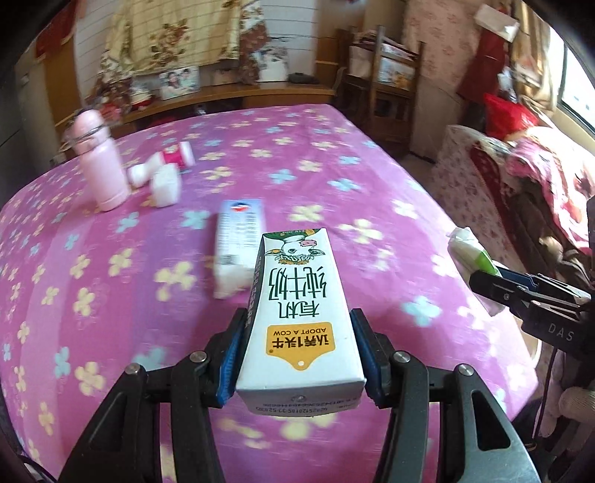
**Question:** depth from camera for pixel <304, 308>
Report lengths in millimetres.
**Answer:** 95 millimetres

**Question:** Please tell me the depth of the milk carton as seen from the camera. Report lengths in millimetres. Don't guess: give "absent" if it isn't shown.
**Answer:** 94 millimetres

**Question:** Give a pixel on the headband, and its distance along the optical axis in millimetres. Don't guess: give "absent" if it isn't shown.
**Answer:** absent

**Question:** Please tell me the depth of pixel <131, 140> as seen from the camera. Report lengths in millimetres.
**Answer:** 476 millimetres

